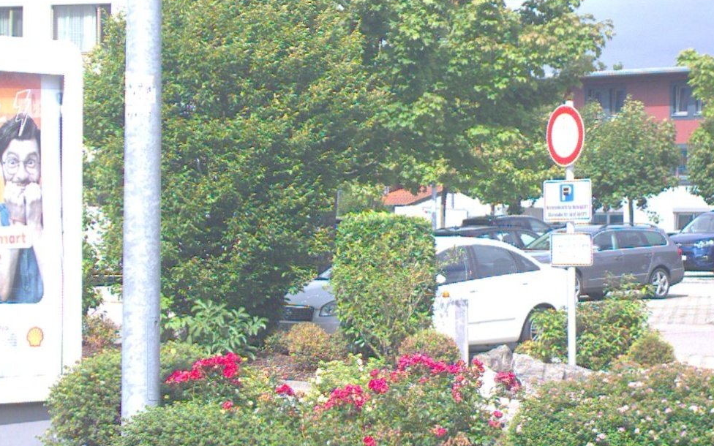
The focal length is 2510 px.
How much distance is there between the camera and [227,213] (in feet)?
86.7

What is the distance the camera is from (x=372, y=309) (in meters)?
24.9

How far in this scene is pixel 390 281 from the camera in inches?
1000

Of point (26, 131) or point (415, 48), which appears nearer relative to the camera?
point (26, 131)

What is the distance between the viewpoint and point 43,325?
13698mm

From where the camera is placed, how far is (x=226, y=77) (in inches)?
1043

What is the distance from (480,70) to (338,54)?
4410 mm

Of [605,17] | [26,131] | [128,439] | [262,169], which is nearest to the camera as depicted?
[128,439]

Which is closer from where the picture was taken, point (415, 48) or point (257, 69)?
point (257, 69)

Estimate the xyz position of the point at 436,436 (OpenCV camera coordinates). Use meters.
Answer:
(0.35, 0.94, 11.09)

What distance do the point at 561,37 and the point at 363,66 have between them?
421 cm

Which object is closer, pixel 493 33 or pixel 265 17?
pixel 265 17

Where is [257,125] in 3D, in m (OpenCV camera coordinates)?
(-1.05, -1.02, 26.36)

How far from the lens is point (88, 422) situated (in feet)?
41.8

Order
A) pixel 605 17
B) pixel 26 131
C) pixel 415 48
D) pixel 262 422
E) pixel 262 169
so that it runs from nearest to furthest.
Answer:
pixel 262 422 → pixel 26 131 → pixel 262 169 → pixel 415 48 → pixel 605 17

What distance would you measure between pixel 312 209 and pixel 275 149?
0.81 metres

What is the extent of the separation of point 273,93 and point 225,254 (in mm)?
1870

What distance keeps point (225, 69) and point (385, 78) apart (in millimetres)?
2022

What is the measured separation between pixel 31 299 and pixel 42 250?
286 millimetres

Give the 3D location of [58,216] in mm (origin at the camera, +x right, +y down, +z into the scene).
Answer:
(-1643, -36, 13798)

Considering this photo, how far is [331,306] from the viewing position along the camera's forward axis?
2841 cm

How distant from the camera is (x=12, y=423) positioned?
13582mm

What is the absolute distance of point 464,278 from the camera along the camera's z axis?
95.2 ft
